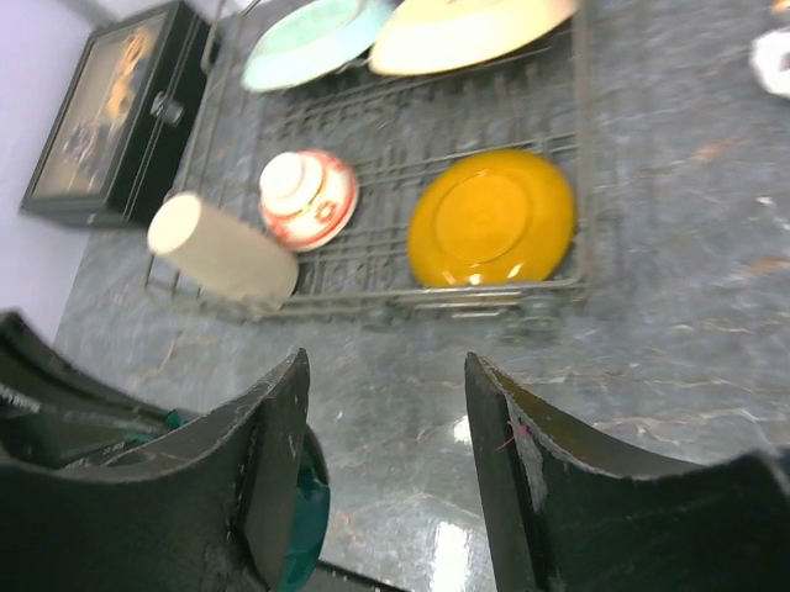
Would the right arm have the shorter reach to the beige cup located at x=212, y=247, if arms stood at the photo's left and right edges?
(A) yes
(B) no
B
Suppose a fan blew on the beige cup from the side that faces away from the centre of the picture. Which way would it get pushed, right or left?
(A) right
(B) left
A
